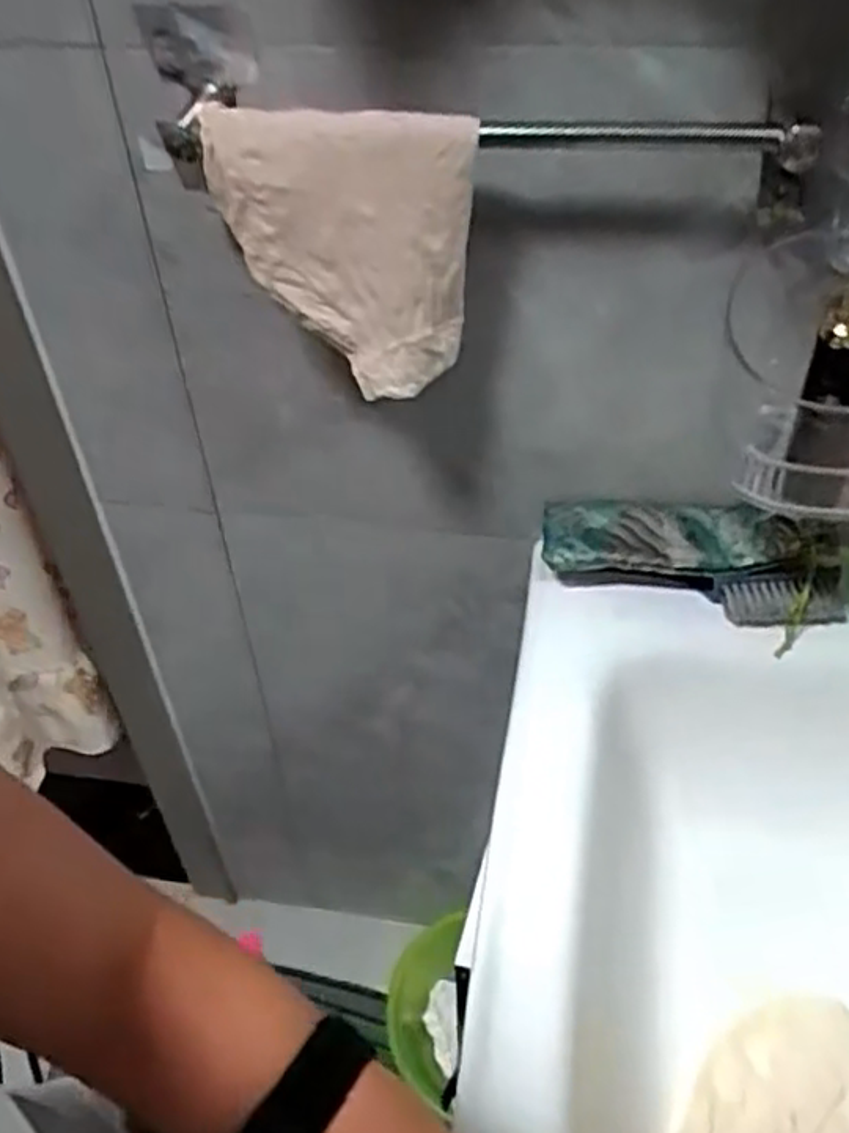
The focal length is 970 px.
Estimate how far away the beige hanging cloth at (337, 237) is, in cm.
61.0
